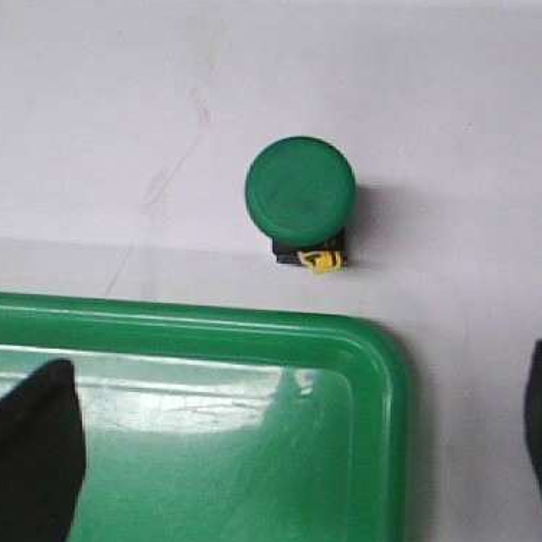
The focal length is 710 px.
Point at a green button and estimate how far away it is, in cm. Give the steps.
Position in the image: (299, 190)
Edges: (245, 191), (355, 191)
Apparent size = 355 − 245 = 110 px
Real size ≈ 3.7 cm
Depth = focal length × real size ÷ apparent size = 710 × 3.7 ÷ 110 = 23.9 cm
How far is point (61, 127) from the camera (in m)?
0.334
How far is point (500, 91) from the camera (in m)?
0.321
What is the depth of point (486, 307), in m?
0.301
